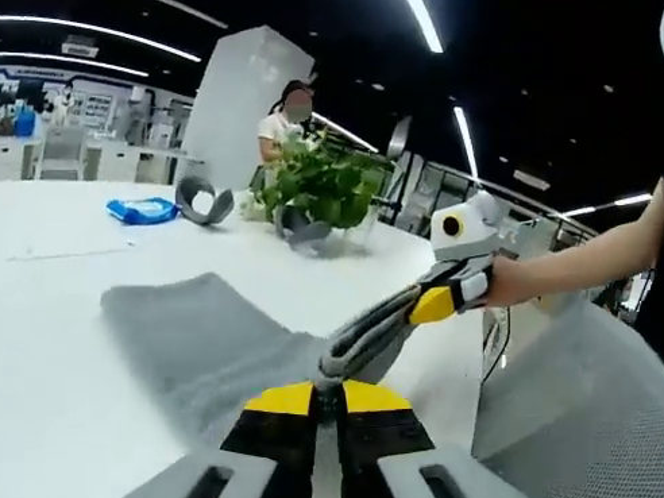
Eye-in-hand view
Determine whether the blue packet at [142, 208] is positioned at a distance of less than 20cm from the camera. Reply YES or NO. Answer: NO
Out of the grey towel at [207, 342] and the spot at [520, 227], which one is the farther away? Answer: the spot at [520, 227]
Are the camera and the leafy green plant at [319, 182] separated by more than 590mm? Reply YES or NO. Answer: YES
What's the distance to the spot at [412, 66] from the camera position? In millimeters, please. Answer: 3150mm
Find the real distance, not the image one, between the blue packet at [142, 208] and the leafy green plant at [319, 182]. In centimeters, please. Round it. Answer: 47cm
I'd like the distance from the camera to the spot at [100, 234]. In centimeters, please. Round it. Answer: 41cm
